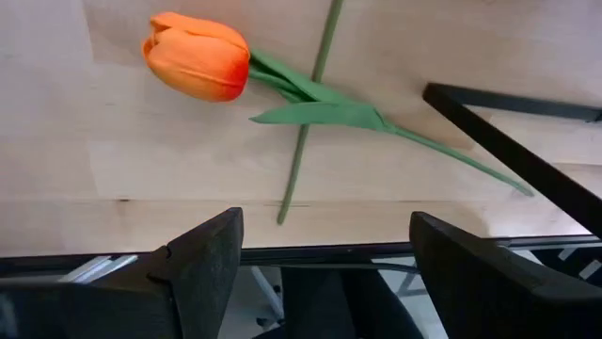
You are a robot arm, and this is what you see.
How much should the end effector move right or left, up or down, and forward or back to get to the green leaf near (321, 93)? Report lengths in centimetres. -> Left 0.0 cm / up 3.8 cm / forward 7.7 cm
How far would the fingers have to move in a straight line to touch the orange tulip? Report lengths in centimetres. -> About 8.6 cm
